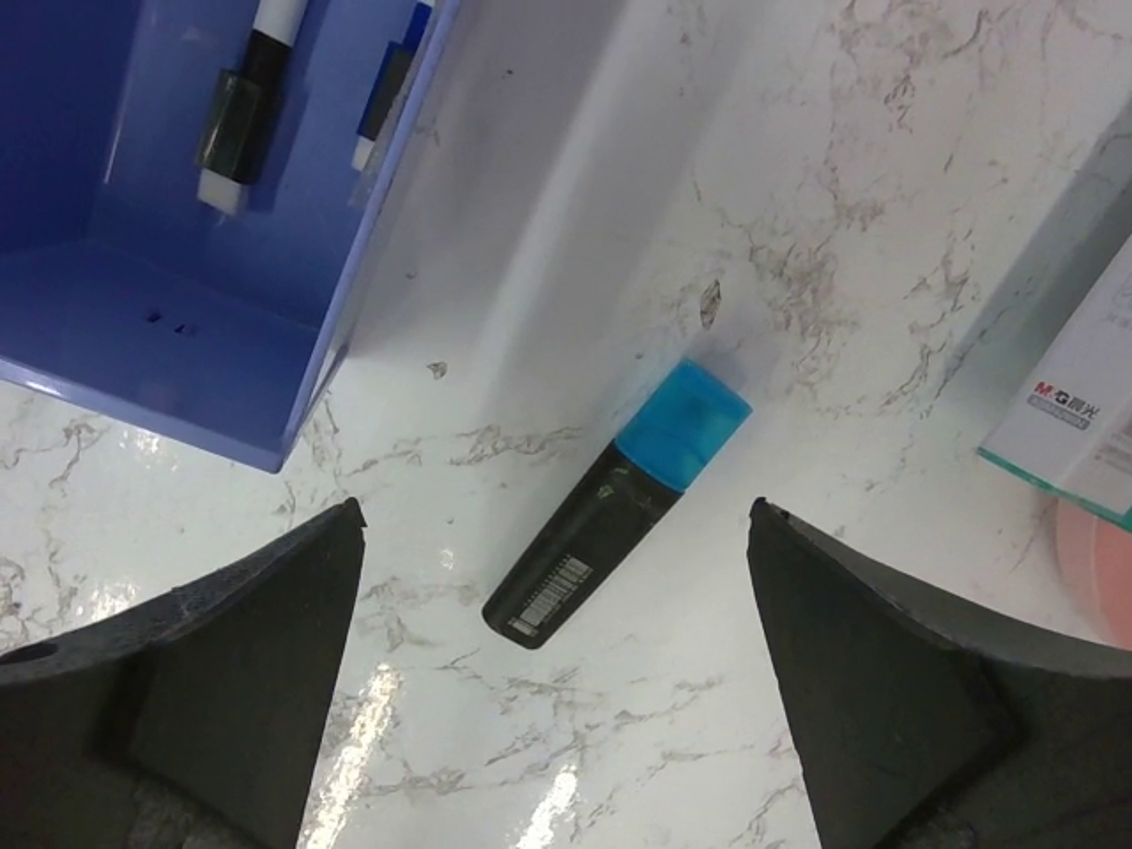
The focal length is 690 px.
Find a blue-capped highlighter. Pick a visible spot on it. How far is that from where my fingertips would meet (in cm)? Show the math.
Where the fingertips would meet: pixel (553, 522), depth ≈ 14.9 cm
Blue-capped highlighter: pixel (694, 414), depth ≈ 19.5 cm
Forward = object depth - fingertip depth = 19.5 - 14.9 = 4.6 cm
Right of the fingertips ≈ 3.9 cm
Down from the fingertips ≈ -2.4 cm
Straight-line distance = √(forward² + right² + down²) = √(4.6² + 3.9² + (-2.4)²) = 6.5 cm
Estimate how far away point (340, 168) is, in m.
0.18
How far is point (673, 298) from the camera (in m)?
0.20
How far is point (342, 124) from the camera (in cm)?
17.3
